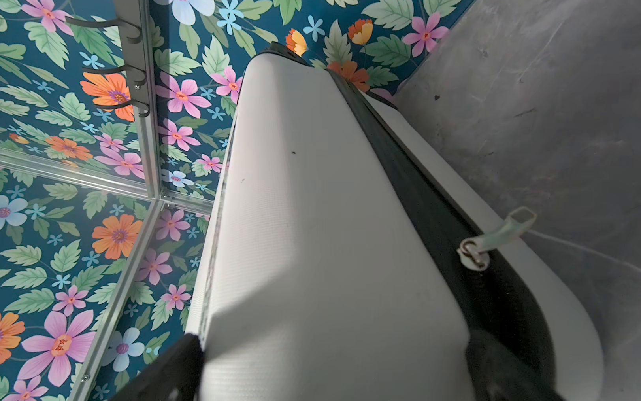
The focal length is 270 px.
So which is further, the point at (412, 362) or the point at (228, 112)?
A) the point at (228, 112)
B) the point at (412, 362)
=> A
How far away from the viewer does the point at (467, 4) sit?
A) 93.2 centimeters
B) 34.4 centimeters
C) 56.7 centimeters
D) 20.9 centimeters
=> B
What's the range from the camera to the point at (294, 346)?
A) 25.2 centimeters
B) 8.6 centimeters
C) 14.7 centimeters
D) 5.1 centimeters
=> B
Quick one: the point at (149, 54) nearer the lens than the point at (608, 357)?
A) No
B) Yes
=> A
